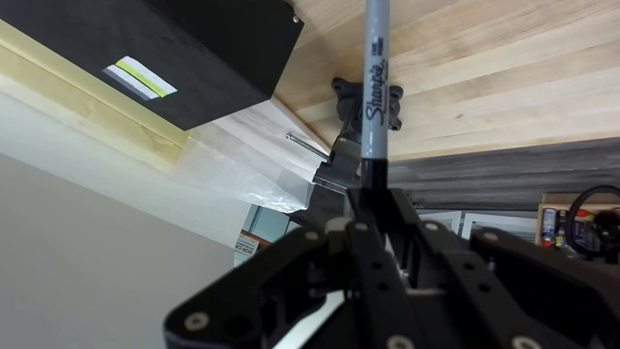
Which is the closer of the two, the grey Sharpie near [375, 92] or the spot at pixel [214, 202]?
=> the grey Sharpie near [375, 92]
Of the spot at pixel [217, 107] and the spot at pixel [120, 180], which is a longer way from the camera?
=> the spot at pixel [120, 180]
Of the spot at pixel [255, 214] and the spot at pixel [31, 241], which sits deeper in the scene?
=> the spot at pixel [255, 214]
